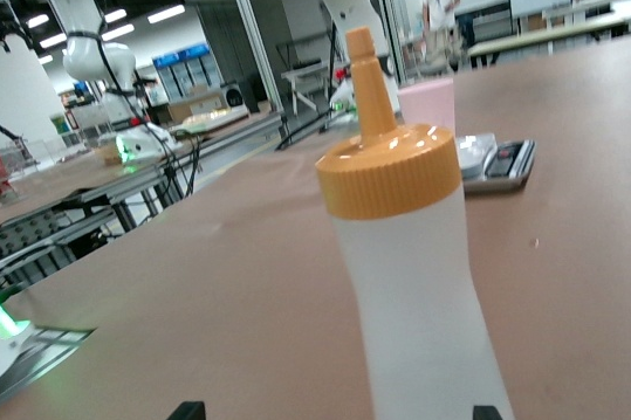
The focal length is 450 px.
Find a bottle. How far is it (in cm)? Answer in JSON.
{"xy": [418, 342], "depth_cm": 17.3}
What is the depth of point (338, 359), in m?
0.316
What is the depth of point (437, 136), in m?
0.153
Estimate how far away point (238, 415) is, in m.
0.289
